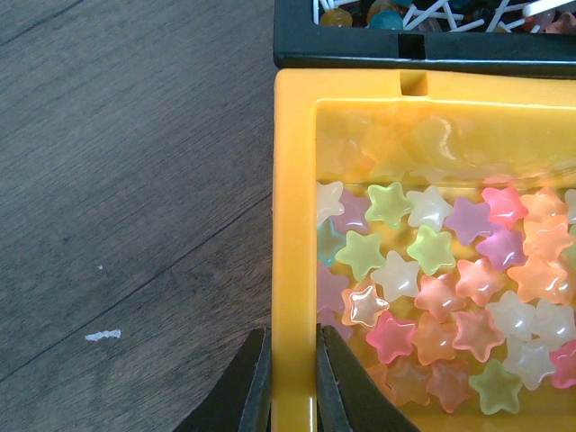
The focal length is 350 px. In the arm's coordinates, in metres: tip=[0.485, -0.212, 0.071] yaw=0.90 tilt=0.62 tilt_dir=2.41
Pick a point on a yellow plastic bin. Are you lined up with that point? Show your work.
Yellow plastic bin: pixel (355, 126)
Spot straight below the gripper: (294, 347)
Offset right in the image ≈ 0.017 m
Offset up in the image ≈ 0.061 m
Image right, in the arm's axes = (cos(yaw), sin(yaw)) = (cos(0.90), sin(0.90)) = (0.622, 0.783)
Image up, in the arm's axes = (-sin(yaw), cos(yaw)) = (-0.783, 0.622)
Move = offset right × image right + offset up × image up = 0.017 × (0.622, 0.783) + 0.061 × (-0.783, 0.622) = (-0.037, 0.051) m
Target = tip + move = (0.485, -0.212) + (-0.037, 0.051) = (0.448, -0.161) m
Length of the move = √((-0.037)² + 0.051²) = 0.063 m
Lined up (within 0.02 m)? 0.063 ≥ 0.02, so no
